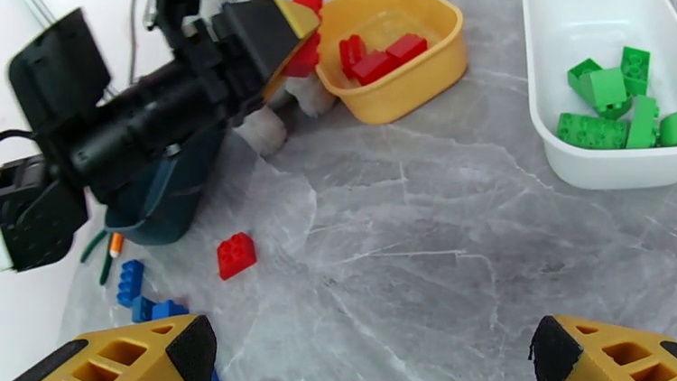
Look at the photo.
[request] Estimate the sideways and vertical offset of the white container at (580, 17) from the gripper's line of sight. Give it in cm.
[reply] right: 23.8; up: 5.7
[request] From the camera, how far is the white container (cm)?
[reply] 36.1
